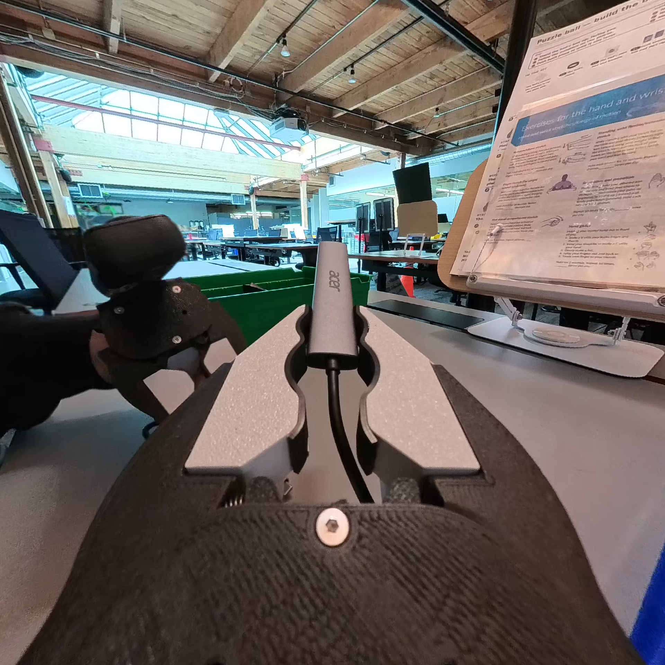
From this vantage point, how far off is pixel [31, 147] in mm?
4676 millimetres

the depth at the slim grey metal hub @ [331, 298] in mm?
137 millimetres

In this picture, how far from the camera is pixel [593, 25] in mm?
419 millimetres

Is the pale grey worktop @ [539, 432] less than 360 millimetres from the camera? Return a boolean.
True

